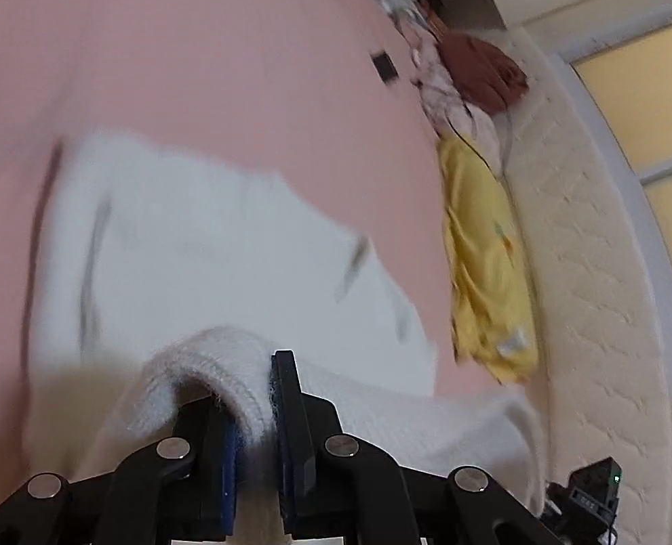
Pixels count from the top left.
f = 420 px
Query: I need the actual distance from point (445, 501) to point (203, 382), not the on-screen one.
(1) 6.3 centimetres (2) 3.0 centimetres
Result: 1
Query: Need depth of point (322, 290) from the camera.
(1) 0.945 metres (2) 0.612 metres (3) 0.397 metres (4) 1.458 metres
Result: 3
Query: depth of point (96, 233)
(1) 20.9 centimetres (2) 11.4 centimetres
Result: 1
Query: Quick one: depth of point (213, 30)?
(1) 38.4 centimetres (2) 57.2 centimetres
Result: 1
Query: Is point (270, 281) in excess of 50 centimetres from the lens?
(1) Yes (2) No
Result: 2
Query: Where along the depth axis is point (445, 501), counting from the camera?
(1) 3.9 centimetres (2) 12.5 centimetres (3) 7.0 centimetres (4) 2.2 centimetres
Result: 3
